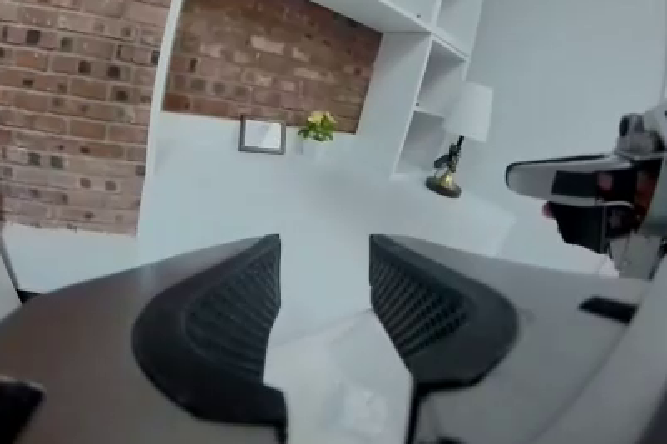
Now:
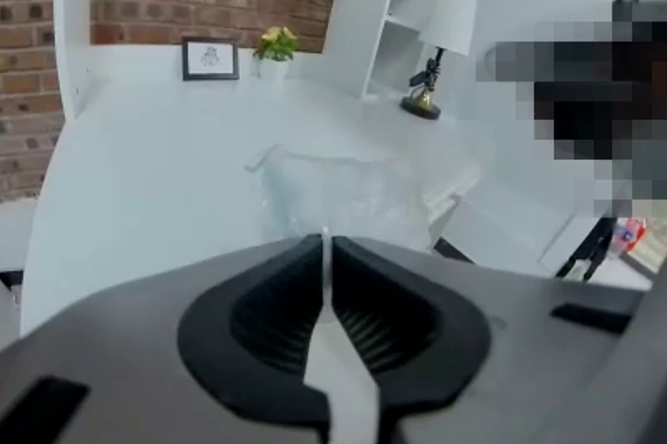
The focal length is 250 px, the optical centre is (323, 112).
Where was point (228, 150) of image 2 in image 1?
[287, 219]
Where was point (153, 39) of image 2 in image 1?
[214, 111]
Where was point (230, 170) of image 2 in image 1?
[290, 236]
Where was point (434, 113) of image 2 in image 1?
[456, 192]
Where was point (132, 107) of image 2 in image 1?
[200, 172]
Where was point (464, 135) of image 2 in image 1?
[483, 213]
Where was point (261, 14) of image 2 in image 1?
[306, 97]
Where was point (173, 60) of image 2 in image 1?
[232, 133]
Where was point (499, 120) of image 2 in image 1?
[517, 198]
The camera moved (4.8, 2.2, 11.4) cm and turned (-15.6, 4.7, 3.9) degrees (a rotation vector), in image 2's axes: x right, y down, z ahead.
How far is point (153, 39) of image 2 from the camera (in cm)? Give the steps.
Same point in image 1: (214, 111)
Lens distortion: too large to triangulate
Depth ≈ 59.7 cm
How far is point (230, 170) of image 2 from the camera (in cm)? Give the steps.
Same point in image 1: (290, 236)
Lens distortion: too large to triangulate
Depth ≈ 33.1 cm
